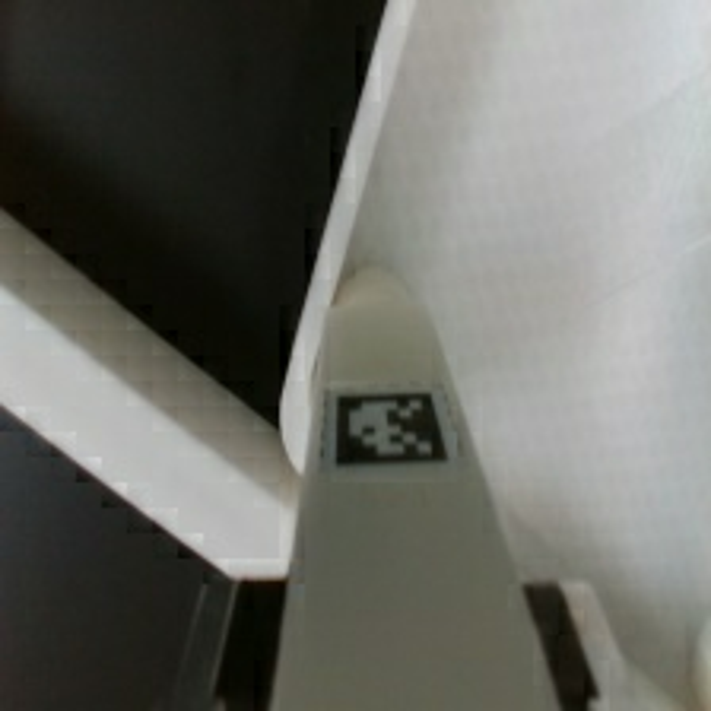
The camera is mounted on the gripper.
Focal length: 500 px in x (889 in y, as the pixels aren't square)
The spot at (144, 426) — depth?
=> 5.7 inches
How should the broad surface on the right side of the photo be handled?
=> It should be touched gently so that its surface is not scratched.
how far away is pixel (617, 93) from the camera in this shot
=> 6.5 inches
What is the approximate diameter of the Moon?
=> The Moon is approximately 3,474 kilometres in diameter.
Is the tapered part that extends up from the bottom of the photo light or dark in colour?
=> Light in colour
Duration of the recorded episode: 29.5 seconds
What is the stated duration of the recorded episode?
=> 29.5 seconds
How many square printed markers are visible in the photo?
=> One
